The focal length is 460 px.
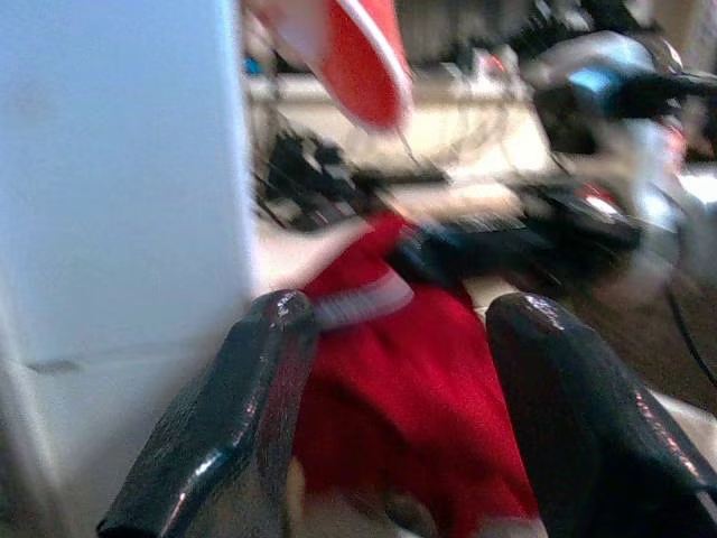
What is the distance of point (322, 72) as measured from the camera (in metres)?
0.374

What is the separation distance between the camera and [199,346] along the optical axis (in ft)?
0.846

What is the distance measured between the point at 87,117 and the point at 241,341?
185mm

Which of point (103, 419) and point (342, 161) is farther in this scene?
point (342, 161)

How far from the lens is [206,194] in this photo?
23.7 cm

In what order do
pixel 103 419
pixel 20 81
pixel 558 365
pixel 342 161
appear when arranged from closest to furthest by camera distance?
pixel 558 365 < pixel 20 81 < pixel 103 419 < pixel 342 161

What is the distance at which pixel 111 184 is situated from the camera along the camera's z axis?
0.711 ft

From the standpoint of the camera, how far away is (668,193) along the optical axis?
0.226m

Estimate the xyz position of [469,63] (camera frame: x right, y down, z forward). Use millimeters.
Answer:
(212, -400, 891)

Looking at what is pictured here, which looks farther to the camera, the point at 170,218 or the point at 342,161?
the point at 342,161

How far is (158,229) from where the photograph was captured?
9.12 inches

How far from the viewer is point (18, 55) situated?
18.8 cm

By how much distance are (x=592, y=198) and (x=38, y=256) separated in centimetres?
26.2

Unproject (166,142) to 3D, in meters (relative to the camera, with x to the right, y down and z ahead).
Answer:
(-0.095, -0.061, 0.222)

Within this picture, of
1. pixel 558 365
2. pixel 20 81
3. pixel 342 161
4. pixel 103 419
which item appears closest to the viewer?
pixel 558 365

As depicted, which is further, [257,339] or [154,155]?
[154,155]

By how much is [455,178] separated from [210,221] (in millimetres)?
856

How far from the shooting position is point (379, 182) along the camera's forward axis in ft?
2.656

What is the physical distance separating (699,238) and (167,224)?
27.3 centimetres

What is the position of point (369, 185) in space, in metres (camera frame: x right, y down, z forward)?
(0.013, -0.144, 0.798)

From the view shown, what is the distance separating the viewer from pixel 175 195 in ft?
0.756

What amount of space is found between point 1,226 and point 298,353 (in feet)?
0.639

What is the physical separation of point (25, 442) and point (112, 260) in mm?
104
